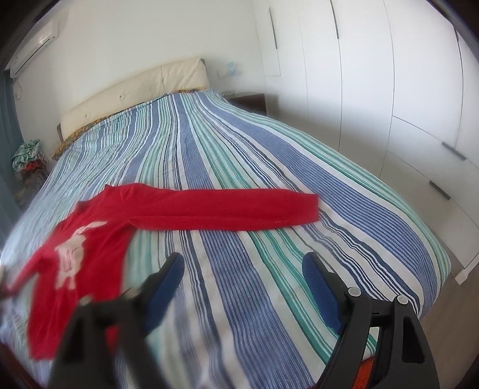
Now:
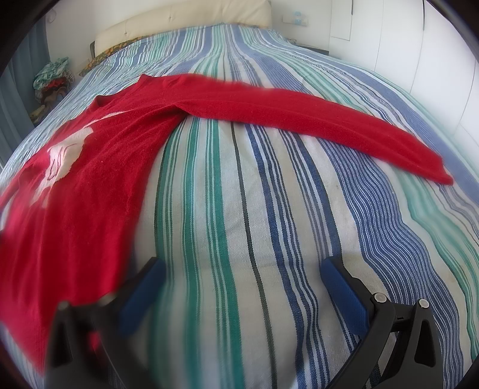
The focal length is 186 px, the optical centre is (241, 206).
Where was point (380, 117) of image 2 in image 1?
[262, 184]
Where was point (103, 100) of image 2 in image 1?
[83, 206]
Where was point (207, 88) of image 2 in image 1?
[146, 199]
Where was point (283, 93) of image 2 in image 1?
[190, 194]
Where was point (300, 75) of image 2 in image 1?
[209, 162]
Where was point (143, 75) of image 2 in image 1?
[106, 184]
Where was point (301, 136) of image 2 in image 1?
[191, 232]
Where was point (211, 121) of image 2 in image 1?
[148, 231]
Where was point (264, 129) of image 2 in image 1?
[173, 231]
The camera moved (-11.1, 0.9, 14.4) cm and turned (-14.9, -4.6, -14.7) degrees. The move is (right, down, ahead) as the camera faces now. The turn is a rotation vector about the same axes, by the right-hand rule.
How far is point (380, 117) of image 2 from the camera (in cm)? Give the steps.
In image 1: (262, 184)
Lens distortion: too large to triangulate
Depth ≈ 18.6 cm
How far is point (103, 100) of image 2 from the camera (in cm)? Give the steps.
In image 1: (83, 206)
Lens distortion: too large to triangulate
Depth ≈ 28.0 cm
